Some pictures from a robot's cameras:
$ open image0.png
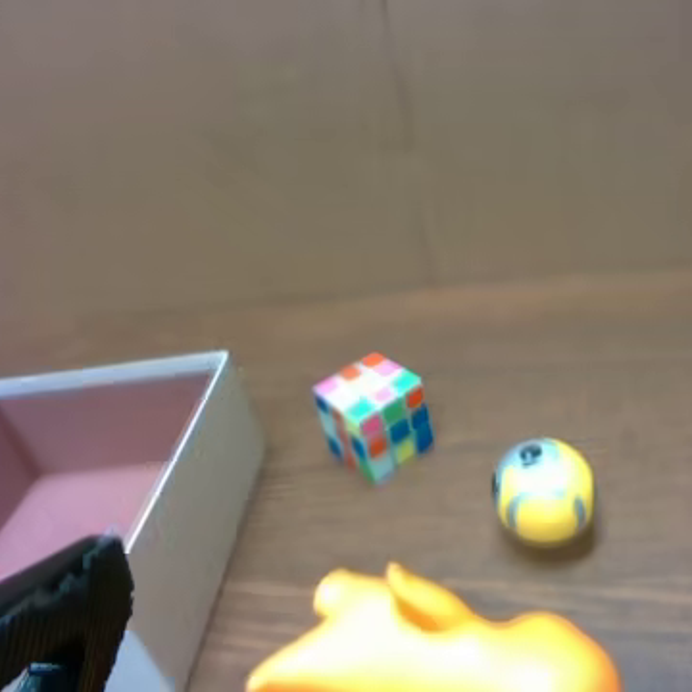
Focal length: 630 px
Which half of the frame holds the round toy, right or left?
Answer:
right
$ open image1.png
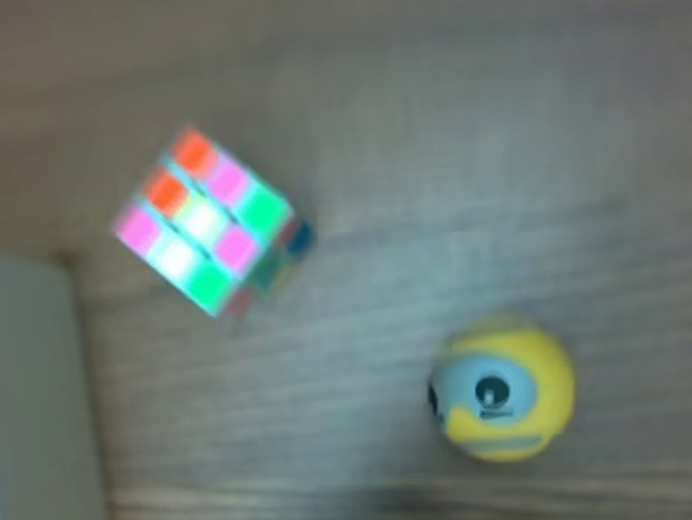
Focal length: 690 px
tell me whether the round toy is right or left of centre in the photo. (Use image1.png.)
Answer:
right
